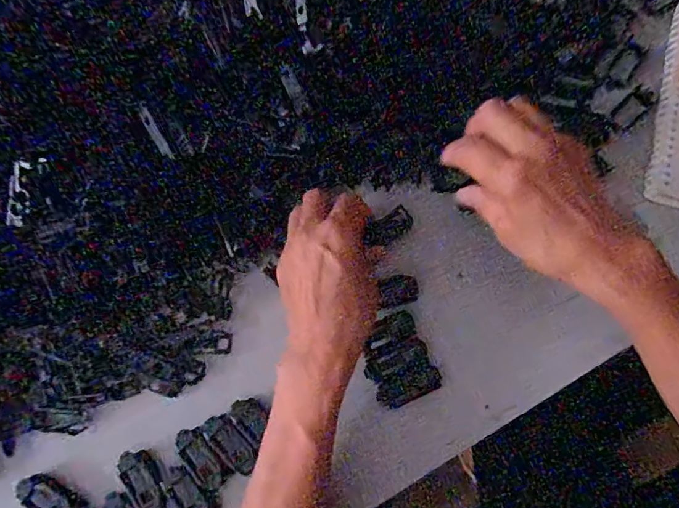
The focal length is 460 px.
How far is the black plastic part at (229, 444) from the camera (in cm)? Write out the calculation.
Edges: (208, 419), (252, 471)
Actual size ≈ 5.1 cm
Apparent size = sqrt((252 - 208)^2 + (471 - 419)^2) = 68 px
Depth = focal length * actual size / apparent size = 460 * 5.1 / 68 = 34.5 cm
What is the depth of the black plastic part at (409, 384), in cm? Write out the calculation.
Edges: (377, 400), (440, 370)
Actual size ≈ 5.4 cm
Apparent size = sqrt((440 - 377)^2 + (400 - 370)^2) = 70 px
Depth = focal length * actual size / apparent size = 460 * 5.4 / 70 = 35.5 cm
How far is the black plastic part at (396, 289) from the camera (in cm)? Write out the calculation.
Edges: (378, 291), (419, 291)
Actual size ≈ 3.3 cm
Apparent size = 419 - 378 = 41 px
Depth = focal length * actual size / apparent size = 460 * 3.3 / 41 = 37.0 cm
